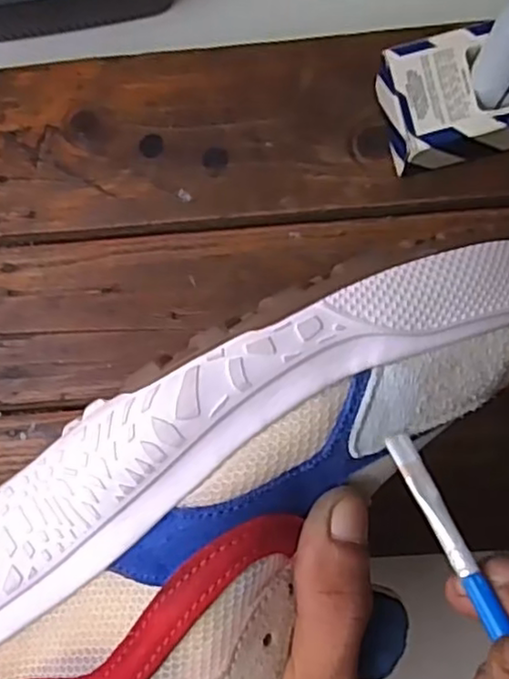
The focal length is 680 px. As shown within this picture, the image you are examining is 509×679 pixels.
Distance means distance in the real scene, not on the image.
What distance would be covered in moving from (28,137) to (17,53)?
19.3 centimetres

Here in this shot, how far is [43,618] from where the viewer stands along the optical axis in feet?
0.64

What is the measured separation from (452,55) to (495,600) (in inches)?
11.20

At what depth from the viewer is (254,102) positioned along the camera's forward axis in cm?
39.0

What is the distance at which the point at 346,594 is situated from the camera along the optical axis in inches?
6.92

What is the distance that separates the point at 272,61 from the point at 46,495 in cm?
28.9

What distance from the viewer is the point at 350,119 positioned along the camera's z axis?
384 mm

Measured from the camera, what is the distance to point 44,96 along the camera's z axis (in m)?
0.39

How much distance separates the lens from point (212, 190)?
384 mm

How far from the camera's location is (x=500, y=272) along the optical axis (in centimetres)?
18.5

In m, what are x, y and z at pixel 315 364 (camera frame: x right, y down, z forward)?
(0.015, 0.007, 0.174)

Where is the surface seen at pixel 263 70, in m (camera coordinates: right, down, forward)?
(0.004, -0.145, 0.393)

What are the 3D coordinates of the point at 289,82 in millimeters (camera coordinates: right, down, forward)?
(18, -138, 390)

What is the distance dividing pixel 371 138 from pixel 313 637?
281mm

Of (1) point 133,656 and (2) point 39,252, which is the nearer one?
(1) point 133,656

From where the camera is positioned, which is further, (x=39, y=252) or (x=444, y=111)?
(x=39, y=252)

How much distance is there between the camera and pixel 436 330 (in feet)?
0.58

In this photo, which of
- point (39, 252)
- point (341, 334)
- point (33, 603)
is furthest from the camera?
point (39, 252)

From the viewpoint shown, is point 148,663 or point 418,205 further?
point 418,205

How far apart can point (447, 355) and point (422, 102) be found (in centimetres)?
21.0

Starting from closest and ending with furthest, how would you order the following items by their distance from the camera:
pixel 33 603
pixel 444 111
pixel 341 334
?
pixel 341 334 < pixel 33 603 < pixel 444 111

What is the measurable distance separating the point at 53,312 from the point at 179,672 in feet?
0.81

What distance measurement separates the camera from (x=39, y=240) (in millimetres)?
389
